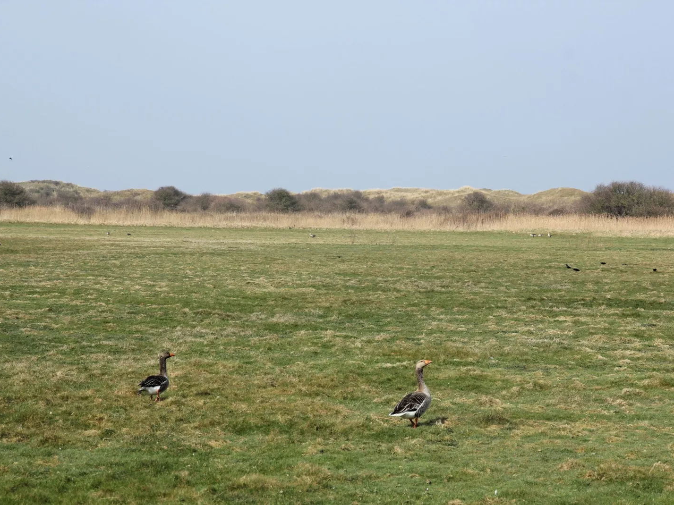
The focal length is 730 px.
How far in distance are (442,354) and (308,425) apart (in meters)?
4.75

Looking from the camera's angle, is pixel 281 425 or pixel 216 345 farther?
pixel 216 345

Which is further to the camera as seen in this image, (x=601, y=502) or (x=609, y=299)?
(x=609, y=299)

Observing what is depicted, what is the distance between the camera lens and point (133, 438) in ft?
27.1

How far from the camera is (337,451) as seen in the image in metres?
7.93

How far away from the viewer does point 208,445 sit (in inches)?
319

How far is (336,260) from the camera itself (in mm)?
32225

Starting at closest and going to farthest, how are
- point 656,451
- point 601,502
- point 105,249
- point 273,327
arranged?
point 601,502 < point 656,451 < point 273,327 < point 105,249

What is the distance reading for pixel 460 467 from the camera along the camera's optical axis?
24.0 feet

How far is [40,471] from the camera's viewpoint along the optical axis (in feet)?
23.4

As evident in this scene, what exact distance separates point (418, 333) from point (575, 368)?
12.7 feet

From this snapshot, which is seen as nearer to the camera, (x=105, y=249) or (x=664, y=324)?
(x=664, y=324)

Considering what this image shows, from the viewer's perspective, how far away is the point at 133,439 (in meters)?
8.22

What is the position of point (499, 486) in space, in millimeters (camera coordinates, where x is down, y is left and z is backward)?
(2167, -1497, -6746)

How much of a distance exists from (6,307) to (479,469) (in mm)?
13251

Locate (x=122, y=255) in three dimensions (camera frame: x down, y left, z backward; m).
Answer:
(0.14, 9.49, -32.56)

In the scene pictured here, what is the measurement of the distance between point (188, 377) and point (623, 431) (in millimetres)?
6112

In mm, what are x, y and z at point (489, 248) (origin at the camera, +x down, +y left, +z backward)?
(-220, -8382, -40129)

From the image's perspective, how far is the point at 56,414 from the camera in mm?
9083

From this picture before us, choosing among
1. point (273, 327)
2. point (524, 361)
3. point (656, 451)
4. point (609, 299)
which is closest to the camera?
point (656, 451)

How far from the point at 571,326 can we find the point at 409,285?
7664 millimetres

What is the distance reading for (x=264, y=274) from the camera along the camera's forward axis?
26085mm

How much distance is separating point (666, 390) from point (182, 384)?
23.0 ft
